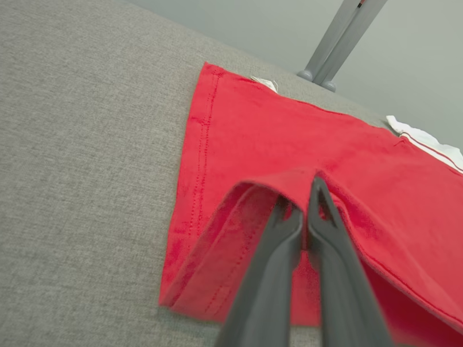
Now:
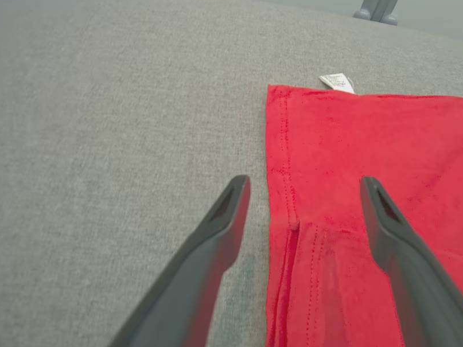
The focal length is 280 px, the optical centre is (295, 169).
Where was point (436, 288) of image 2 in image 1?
on the gripper
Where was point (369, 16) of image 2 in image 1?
[311, 78]
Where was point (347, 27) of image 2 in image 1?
[280, 78]
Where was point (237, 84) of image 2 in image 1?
[140, 103]
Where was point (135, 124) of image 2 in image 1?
out of view
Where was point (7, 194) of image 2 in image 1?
out of view
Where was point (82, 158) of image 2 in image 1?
out of view
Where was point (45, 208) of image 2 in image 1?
out of view
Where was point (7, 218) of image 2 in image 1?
out of view
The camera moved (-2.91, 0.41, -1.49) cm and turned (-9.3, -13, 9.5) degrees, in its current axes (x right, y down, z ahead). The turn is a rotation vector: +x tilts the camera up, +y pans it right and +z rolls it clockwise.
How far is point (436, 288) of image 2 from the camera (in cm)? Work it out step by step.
In image 1: it moves with the camera, so can't triangulate
Depth by eye ≈ 6.4 cm
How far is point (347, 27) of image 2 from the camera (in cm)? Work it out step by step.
In image 1: (280, 78)
Lens distortion: small
With the camera's turn undone = (280, 78) rotated by (9.3, 13, -9.5) degrees = (325, 22)
Disparity in x = 325 − 347 = -22 px
Pixels from centre = 325 − 295 = 30 px
Depth = (focal length × move right − pixels from centre × move ahead) / disparity = (280 × (-2.91) − 30 × (-1.49)) / (-22) = (-814.8 − (-44.7)) / (-22) = -770.1 / (-22) = 35.0 cm
